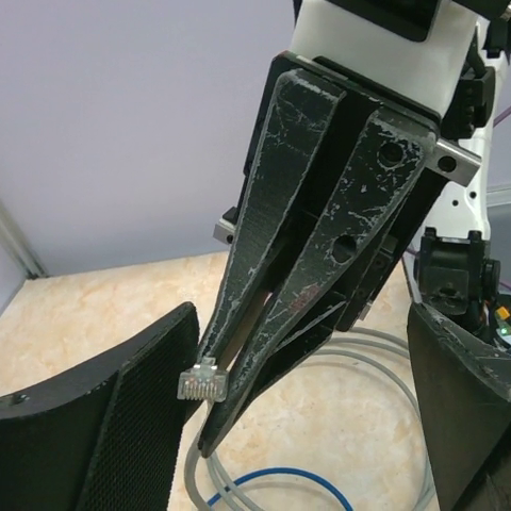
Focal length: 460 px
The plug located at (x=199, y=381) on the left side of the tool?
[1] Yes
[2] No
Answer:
[1] Yes
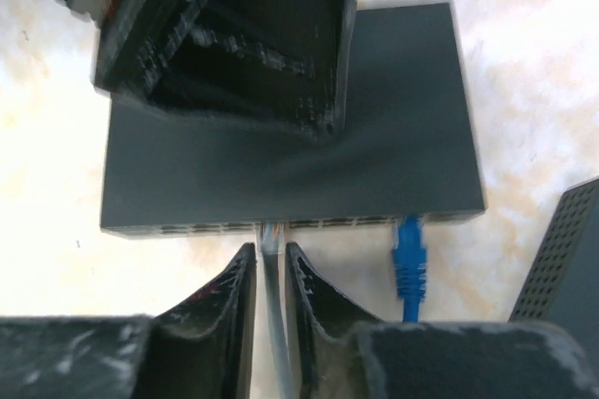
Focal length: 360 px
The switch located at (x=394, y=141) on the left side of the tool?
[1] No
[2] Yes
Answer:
[1] No
